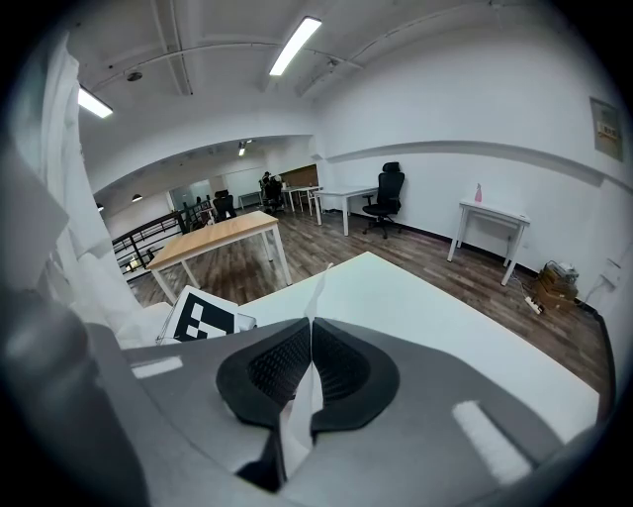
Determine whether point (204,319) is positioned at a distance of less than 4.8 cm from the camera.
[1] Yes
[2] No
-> [2] No
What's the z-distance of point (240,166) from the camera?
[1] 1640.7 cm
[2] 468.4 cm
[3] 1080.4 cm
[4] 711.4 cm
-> [2] 468.4 cm
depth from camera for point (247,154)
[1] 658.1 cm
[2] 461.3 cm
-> [2] 461.3 cm
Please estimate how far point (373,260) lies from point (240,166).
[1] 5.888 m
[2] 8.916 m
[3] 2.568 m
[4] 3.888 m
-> [1] 5.888 m
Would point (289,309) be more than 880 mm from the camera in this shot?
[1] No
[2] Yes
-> [1] No
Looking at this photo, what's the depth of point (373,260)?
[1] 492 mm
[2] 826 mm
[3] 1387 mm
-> [1] 492 mm
